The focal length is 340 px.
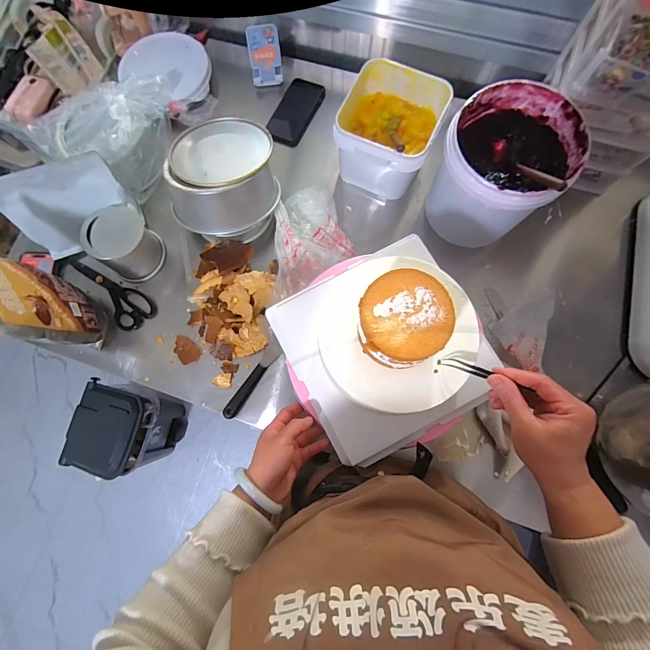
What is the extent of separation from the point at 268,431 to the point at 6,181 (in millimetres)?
565

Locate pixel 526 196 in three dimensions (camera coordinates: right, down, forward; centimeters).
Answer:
(29.0, -18.5, 51.2)

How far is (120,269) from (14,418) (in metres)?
1.169

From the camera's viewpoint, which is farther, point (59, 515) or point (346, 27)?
point (59, 515)

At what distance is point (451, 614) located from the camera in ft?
0.765

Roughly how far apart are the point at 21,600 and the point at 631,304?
2.011 m

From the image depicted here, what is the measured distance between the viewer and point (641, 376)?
0.602m

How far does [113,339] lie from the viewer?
65.7 cm

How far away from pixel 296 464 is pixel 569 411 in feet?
1.079

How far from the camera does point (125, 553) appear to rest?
1.218 m

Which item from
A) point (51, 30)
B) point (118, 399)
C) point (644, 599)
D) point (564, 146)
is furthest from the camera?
point (118, 399)

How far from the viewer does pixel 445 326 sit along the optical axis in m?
0.359

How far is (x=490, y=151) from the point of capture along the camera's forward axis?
1.961 ft

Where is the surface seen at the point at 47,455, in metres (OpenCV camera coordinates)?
(-1.074, 0.507, 1.265)

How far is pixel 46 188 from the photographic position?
566 millimetres

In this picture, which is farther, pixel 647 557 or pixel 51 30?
pixel 51 30

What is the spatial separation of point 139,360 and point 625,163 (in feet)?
3.182

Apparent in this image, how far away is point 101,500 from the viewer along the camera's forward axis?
1237mm

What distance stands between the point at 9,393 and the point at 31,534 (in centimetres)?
55.4

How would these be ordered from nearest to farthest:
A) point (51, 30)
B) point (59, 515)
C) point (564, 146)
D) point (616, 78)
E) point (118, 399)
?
point (616, 78) < point (564, 146) < point (51, 30) < point (118, 399) < point (59, 515)

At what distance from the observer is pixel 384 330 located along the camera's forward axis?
35.5 cm

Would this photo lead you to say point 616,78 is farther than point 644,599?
Yes

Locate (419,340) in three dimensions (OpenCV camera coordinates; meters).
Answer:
(0.097, 0.016, 0.352)
